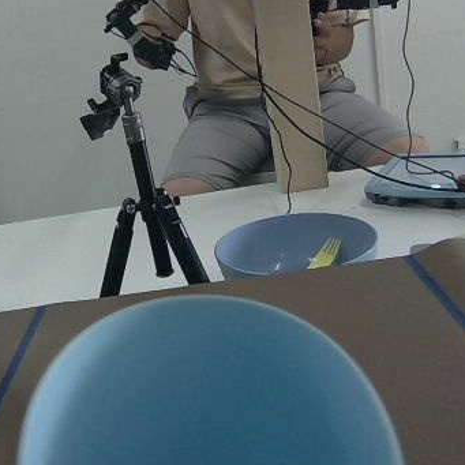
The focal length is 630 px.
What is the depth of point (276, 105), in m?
1.231
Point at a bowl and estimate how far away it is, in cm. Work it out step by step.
Pixel: (273, 246)
Opposite edges: (216, 254), (374, 230)
Span in the image = √((374 − 216)² + (254 − 230)²) = 160 px
True span ≈ 19.6 cm
Depth = focal length × true span ÷ span in the image = 630 × 19.6 ÷ 160 = 77.2 cm
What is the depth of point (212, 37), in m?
1.659
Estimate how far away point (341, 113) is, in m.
1.523
